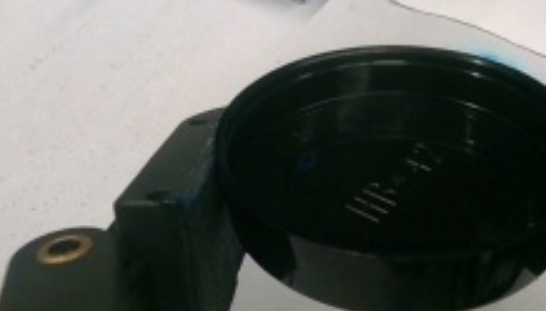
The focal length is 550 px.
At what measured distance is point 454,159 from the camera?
0.278 feet

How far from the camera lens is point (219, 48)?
0.208 m

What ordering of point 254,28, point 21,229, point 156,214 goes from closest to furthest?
point 156,214 → point 21,229 → point 254,28

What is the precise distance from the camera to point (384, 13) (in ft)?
0.658

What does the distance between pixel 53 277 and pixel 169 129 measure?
0.127 m

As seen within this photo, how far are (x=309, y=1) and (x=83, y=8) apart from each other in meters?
0.094

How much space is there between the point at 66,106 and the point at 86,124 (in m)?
0.013

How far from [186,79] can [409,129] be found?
0.128 m

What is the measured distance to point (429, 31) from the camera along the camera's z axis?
0.190 meters

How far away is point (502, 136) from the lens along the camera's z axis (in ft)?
0.274

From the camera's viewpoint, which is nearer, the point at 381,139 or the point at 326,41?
the point at 381,139

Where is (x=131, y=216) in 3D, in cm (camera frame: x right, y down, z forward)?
(-1.8, 0.8, 7.3)

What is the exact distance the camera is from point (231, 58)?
204 mm

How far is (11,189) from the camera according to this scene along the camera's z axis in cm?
19.2

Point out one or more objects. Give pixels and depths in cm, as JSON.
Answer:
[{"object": "round black cap", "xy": [401, 194], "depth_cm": 8.3}]

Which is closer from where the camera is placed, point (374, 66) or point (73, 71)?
point (374, 66)

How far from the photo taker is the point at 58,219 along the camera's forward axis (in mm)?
180

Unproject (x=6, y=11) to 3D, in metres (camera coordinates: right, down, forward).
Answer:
(-0.108, -0.059, 0.249)
